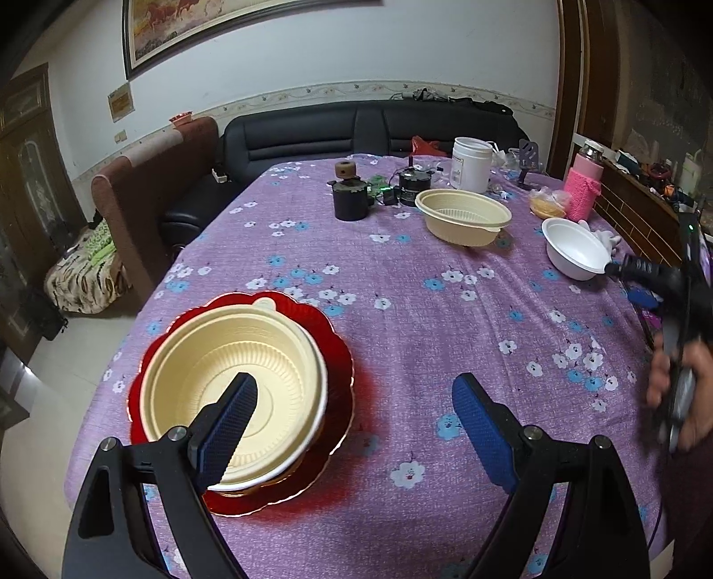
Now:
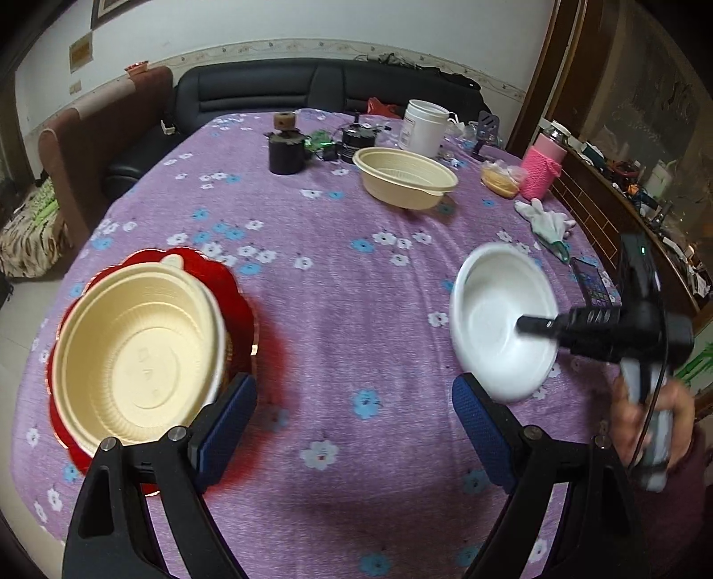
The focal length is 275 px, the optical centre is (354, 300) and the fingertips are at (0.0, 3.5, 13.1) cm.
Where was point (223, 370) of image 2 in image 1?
[326, 403]
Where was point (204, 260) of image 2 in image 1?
[294, 303]
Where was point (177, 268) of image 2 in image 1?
[271, 310]
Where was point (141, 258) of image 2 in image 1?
[230, 300]
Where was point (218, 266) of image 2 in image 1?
[308, 308]
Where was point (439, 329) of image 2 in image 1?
[509, 356]
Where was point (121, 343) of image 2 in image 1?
[210, 377]
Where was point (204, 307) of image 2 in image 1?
[304, 345]
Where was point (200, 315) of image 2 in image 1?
[300, 353]
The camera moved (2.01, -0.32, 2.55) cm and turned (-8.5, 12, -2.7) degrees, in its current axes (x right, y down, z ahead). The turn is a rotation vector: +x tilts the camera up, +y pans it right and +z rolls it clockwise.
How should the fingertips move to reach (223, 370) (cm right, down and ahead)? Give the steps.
Match in image 1: (326, 403)
Lens distortion: too large to triangulate
Estimated depth: about 13.8 cm
Right of the camera: about -7.3 cm
Down from the camera: about 3.9 cm
From the fingertips = (right, down, depth) - fingertips = (-7.3, 3.9, 13.8) - (0.0, 3.5, 13.1) = (-7.3, 0.4, 0.7) cm
Between the fingers? no
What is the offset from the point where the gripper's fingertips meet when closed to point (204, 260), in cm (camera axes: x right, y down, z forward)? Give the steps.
Match in image 1: (294, 303)
Lens distortion: too large to triangulate
Estimated depth: about 19.7 cm
Right of the camera: about -12.2 cm
Down from the camera: about -3.2 cm
From the fingertips = (right, down, depth) - fingertips = (-12.2, -3.2, 19.7) - (0.0, 3.5, 13.1) = (-12.2, -6.7, 6.6) cm
Between the fingers? no
